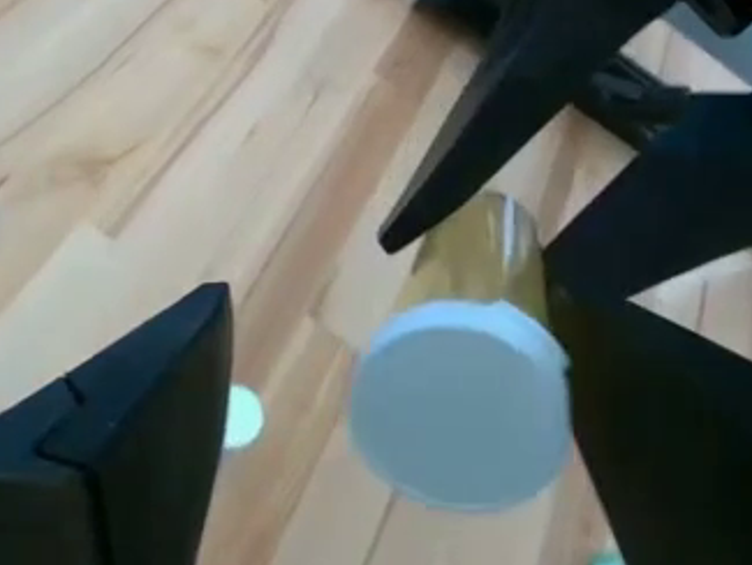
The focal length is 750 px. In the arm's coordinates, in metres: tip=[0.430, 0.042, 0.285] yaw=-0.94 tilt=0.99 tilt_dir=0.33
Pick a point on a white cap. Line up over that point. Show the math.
White cap: pixel (461, 413)
Going straight down, the gripper lands at: (391, 316)
Offset right in the picture ≈ -0.001 m
Offset up in the picture ≈ -0.018 m
Picture right, in the arm's axes = (cos(yaw), sin(yaw)) = (cos(-0.94), sin(-0.94)) = (0.590, -0.808)
Picture up, in the arm's axes = (-sin(yaw), cos(yaw)) = (0.808, 0.590)
Move = offset right * picture right + offset up * picture up = -0.001 * (0.590, -0.808) + (-0.018) * (0.808, 0.590) = (-0.015, -0.010) m
New position = tip + move = (0.430, 0.042) + (-0.015, -0.010) = (0.415, 0.032) m
Length of the move = sqrt((-0.015)^2 + (-0.010)^2) = 0.018 m
Lined up to begin with (within 0.02 m)? 0.018 < 0.02, so yes
